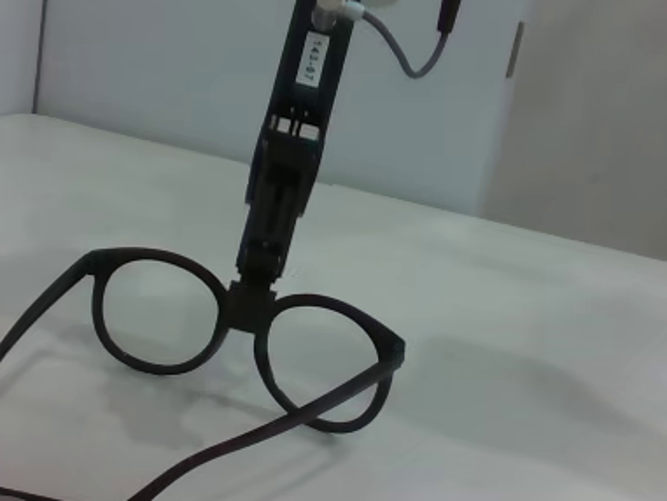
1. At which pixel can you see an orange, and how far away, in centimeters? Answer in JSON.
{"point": null, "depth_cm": null}
2. I want to know how far the spot at pixel (629, 352) is from the camera. (Unit: centimeters) Answer in JSON.
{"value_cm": 61.6}
3. Is there a bridge in view? Answer in JSON.
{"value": true}
